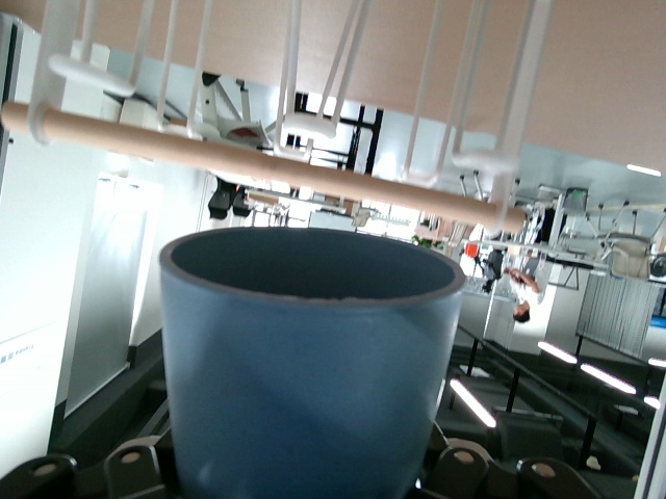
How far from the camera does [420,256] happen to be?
118 mm

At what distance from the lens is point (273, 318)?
70 mm

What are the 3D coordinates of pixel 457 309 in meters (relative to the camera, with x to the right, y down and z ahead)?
(0.027, 0.012, 0.089)

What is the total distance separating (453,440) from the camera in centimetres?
11.9

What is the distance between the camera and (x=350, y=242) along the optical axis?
0.130 meters

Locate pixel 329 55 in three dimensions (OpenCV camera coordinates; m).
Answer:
(-0.008, -0.219, 0.442)

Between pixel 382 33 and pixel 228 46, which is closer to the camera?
pixel 382 33

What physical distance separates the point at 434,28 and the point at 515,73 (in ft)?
0.565

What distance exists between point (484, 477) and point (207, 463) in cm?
6.7

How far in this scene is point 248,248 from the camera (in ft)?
0.409

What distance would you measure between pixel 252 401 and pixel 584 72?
43.8cm

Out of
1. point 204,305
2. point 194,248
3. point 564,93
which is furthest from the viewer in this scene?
point 564,93

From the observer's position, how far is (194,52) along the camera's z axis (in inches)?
19.66

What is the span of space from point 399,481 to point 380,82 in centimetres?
47.9

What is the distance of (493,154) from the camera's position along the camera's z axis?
15.3 centimetres

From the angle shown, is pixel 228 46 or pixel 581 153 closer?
pixel 228 46

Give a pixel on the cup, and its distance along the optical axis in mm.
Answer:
(313,355), 73 mm

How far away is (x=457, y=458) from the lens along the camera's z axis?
0.109m
